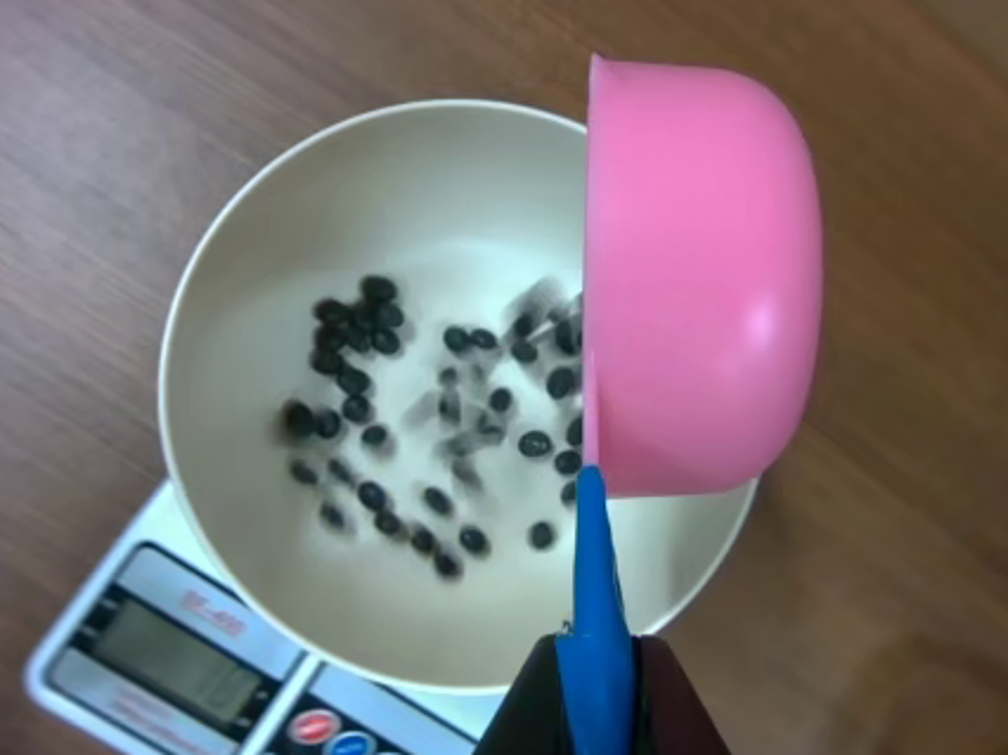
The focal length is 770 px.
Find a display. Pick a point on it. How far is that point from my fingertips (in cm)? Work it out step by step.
Where the fingertips would meet: at (603, 673), depth ≈ 9.5 cm
Display: at (147, 644), depth ≈ 25.4 cm
Forward = object depth − fingertip depth = 25.4 − 9.5 = 15.9 cm
Right of the fingertips ≈ -15.2 cm
Down from the fingertips ≈ 5.0 cm
Straight-line distance = √(forward² + right² + down²) = √(15.9² + (-15.2)² + 5.0²) = 22.6 cm
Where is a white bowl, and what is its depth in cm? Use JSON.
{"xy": [427, 195], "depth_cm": 24.9}
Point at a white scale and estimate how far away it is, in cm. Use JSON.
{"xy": [285, 737], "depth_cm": 26.0}
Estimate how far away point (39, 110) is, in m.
0.292
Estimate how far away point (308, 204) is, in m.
0.227
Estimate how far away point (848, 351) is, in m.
0.359
